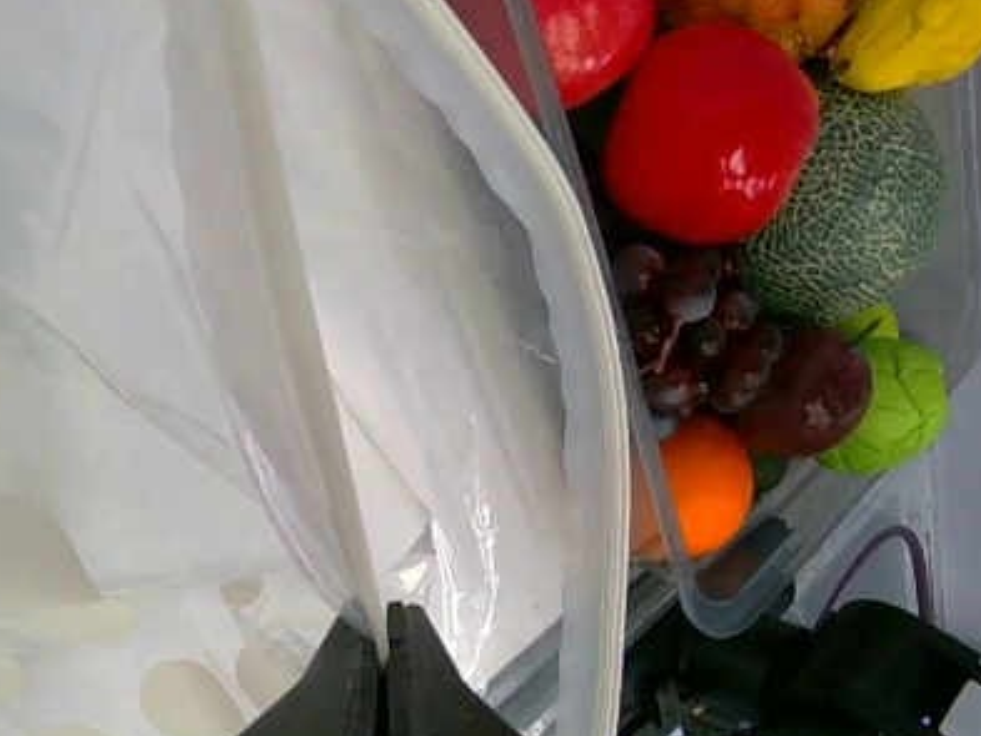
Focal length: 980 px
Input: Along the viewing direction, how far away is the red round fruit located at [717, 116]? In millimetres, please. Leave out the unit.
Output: 355
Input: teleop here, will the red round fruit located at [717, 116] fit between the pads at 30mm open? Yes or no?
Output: No
